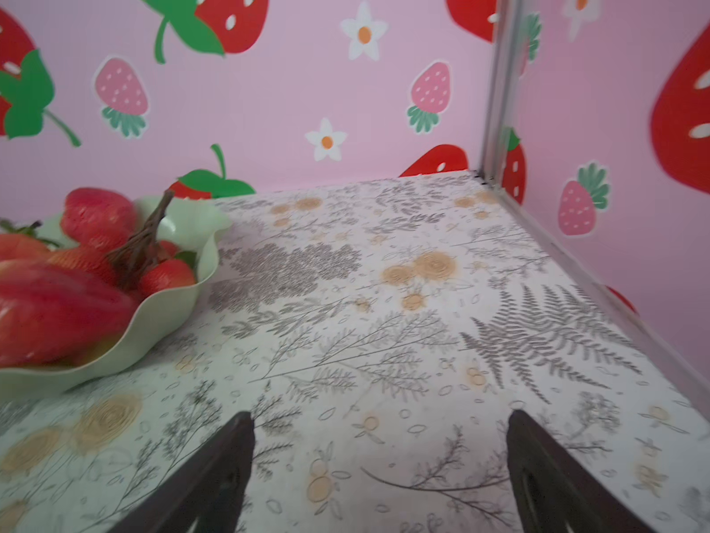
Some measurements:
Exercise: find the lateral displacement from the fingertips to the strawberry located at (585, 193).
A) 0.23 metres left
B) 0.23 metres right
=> B) 0.23 metres right
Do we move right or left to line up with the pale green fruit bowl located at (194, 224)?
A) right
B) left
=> B) left
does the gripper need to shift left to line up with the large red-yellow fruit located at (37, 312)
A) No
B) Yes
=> B) Yes
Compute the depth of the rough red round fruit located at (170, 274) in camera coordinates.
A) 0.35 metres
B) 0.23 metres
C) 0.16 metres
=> B) 0.23 metres
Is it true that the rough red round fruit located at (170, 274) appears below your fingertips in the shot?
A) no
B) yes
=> A) no
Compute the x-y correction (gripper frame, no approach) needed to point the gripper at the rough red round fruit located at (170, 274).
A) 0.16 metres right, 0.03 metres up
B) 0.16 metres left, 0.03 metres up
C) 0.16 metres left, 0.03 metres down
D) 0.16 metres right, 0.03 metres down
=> C) 0.16 metres left, 0.03 metres down
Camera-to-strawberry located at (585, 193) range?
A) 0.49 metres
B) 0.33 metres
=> B) 0.33 metres
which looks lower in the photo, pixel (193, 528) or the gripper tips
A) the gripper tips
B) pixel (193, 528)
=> B) pixel (193, 528)
